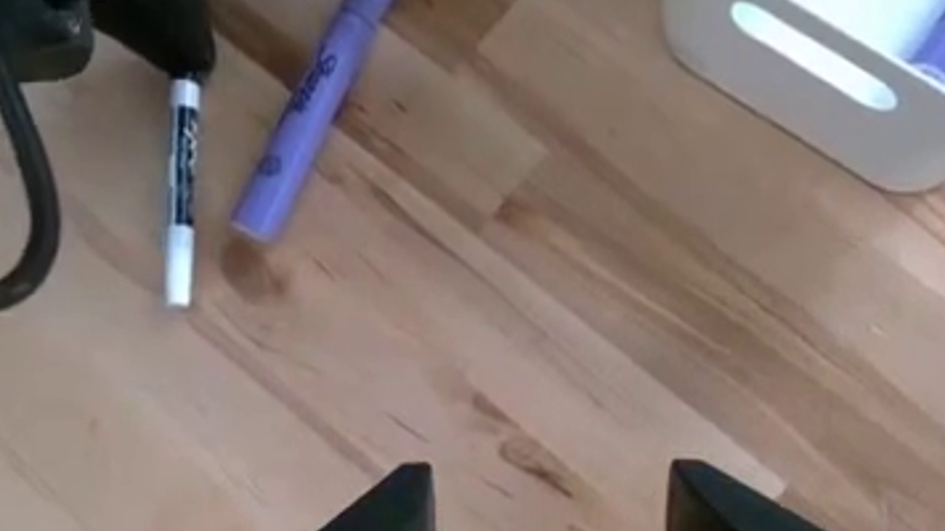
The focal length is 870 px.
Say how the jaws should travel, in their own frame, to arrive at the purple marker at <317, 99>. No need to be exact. Left by 7 cm, up by 3 cm and forward by 24 cm
